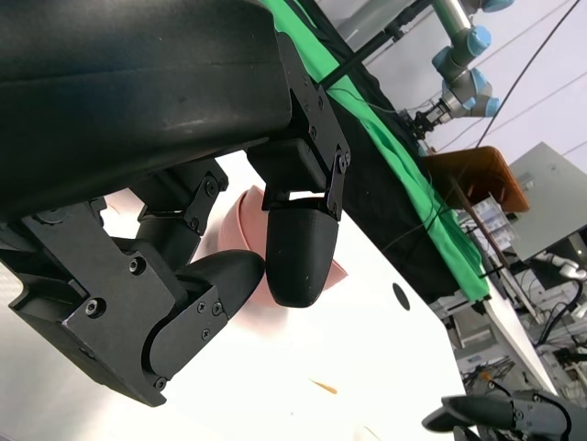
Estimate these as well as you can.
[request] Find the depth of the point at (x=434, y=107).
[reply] About 1279 millimeters.
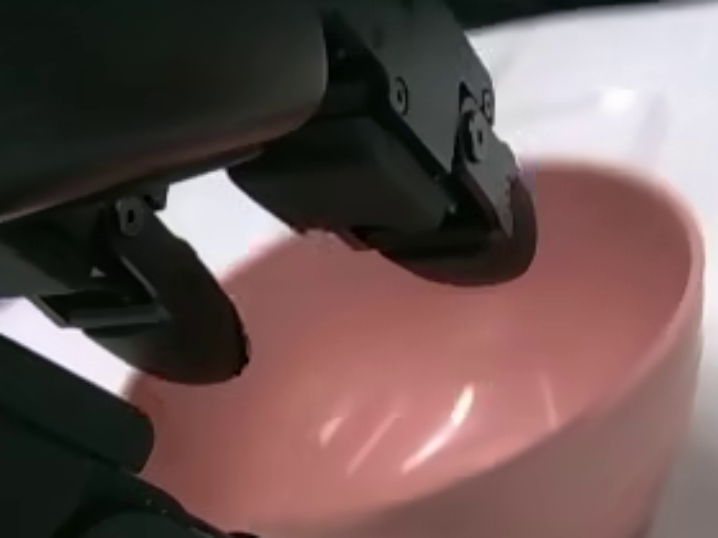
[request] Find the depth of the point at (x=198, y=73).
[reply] About 88 millimeters.
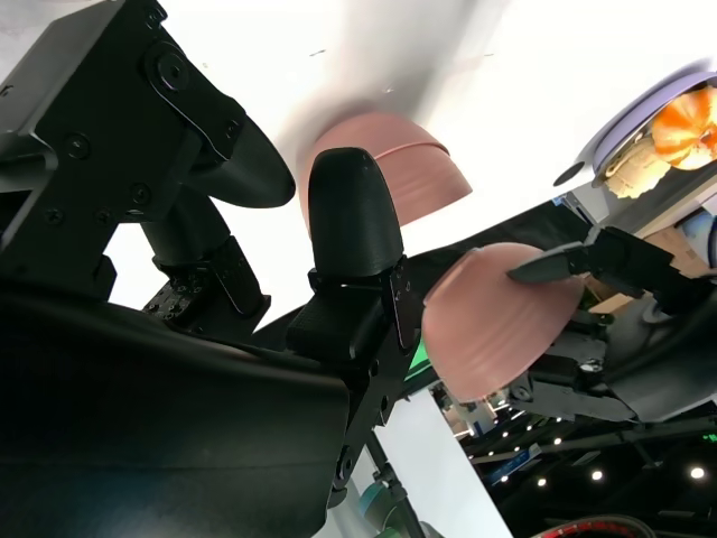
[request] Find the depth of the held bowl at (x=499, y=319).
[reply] About 287 millimeters.
